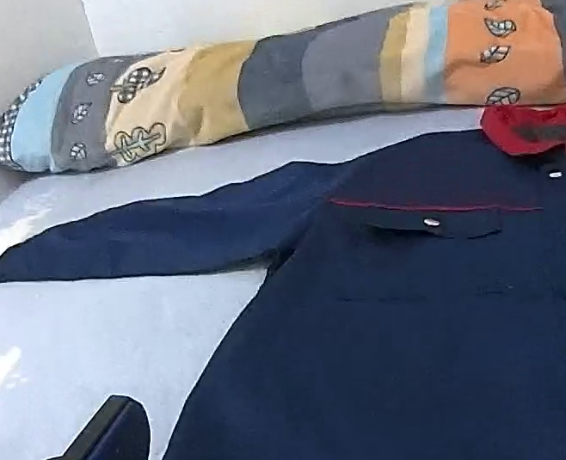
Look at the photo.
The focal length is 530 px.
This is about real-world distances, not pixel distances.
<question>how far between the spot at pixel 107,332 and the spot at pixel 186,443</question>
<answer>Roughly 20.7 cm.</answer>
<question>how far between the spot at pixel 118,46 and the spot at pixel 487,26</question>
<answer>Roughly 106.9 cm.</answer>
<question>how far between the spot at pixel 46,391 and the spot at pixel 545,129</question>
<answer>Roughly 59.1 cm.</answer>
